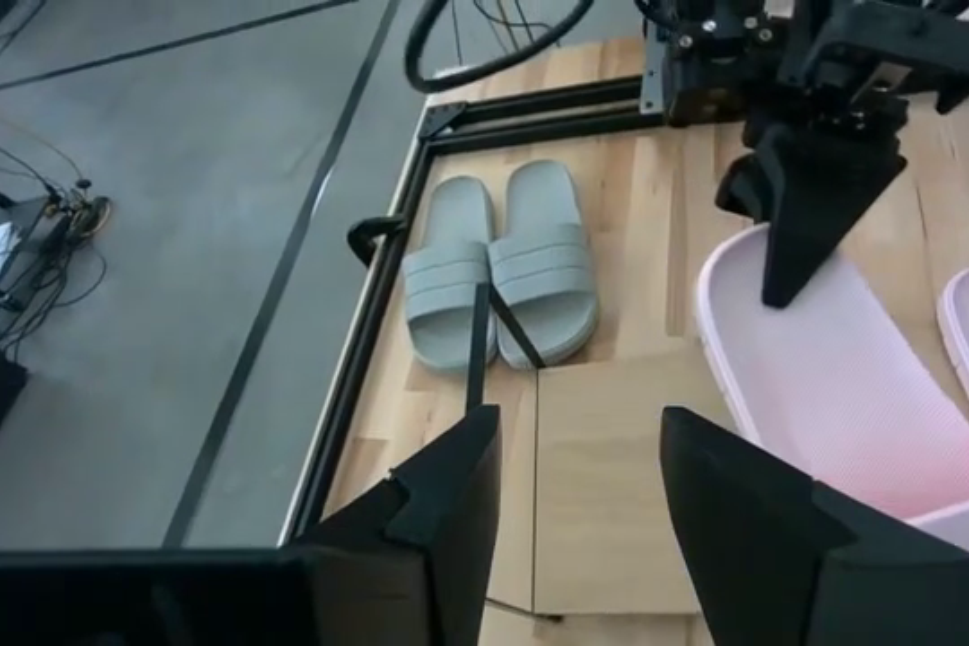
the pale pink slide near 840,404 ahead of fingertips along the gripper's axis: 125 mm
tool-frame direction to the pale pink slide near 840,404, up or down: Down
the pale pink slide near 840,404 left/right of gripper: Right
